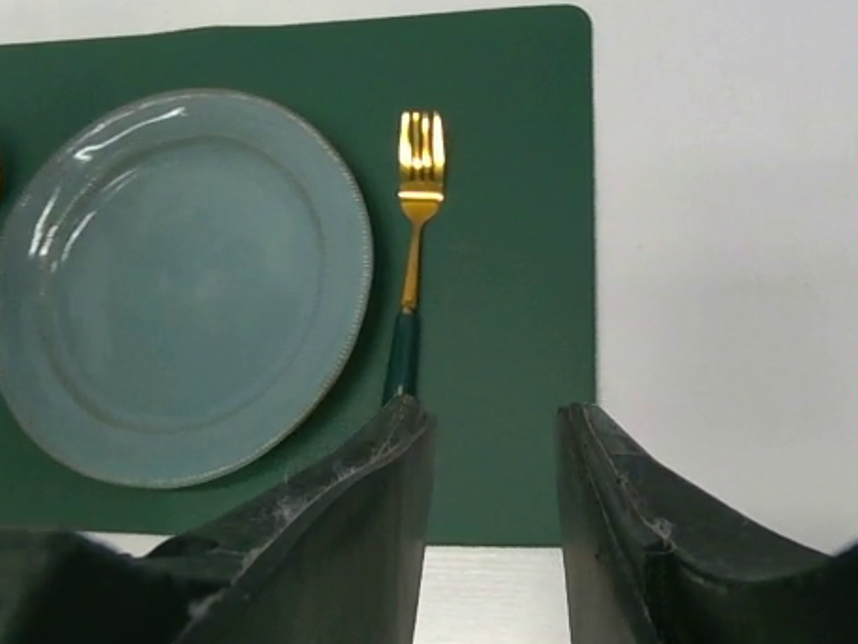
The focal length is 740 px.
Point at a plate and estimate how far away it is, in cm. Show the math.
Pixel: (181, 276)
Edges: (30, 435), (325, 140)
Size in pixels = sqrt((325 - 30)**2 + (435 - 140)**2) = 417 px
Actual size ~ 22.0 cm
Depth = focal length * actual size / size in pixels = 740 * 22.0 / 417 = 39.0 cm
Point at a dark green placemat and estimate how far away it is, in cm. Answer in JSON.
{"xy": [505, 74], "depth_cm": 41.7}
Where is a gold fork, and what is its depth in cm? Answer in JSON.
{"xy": [423, 149], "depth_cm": 40.8}
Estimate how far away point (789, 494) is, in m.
0.350
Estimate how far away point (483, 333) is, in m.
0.385
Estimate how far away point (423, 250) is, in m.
0.399
